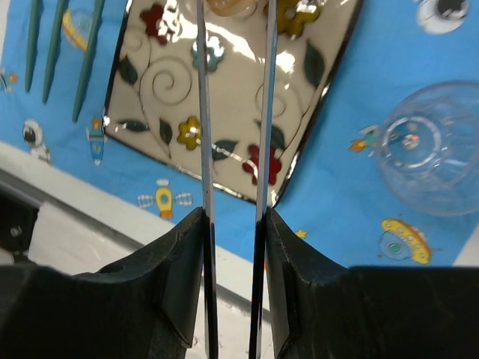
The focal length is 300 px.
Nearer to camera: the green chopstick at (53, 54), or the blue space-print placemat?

Going with the blue space-print placemat.

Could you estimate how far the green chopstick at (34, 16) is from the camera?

The green chopstick at (34, 16) sits about 0.333 m away.

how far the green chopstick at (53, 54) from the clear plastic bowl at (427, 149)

Looks like 0.409 m.

